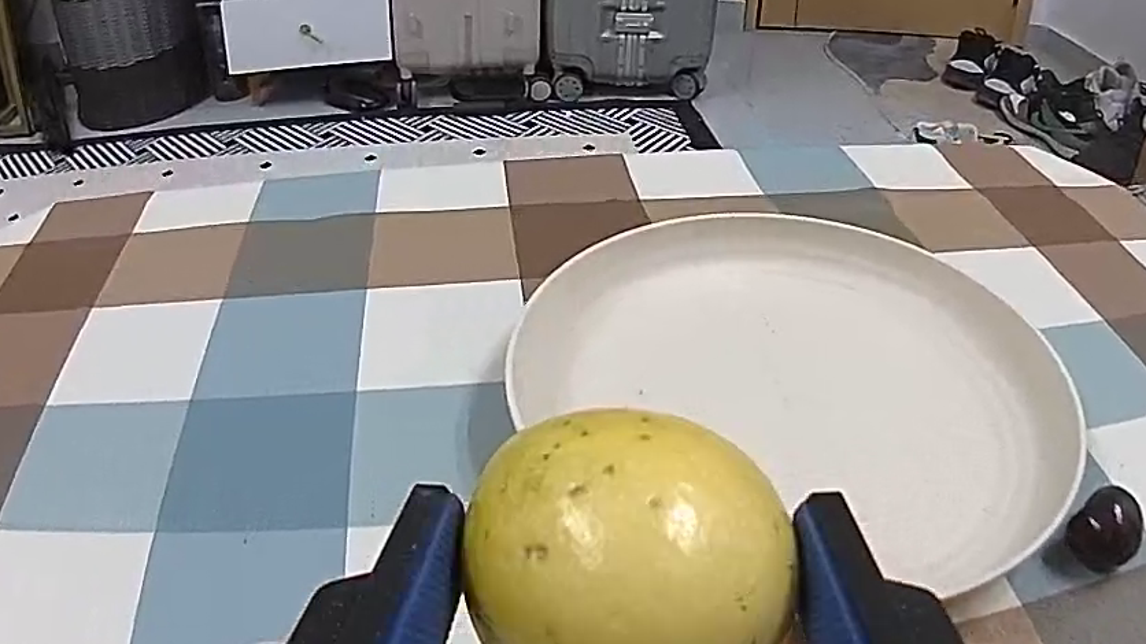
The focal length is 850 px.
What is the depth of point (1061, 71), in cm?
214.0
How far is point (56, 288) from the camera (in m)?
0.336
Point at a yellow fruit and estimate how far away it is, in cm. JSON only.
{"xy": [631, 569], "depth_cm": 9.8}
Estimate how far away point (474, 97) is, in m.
1.674
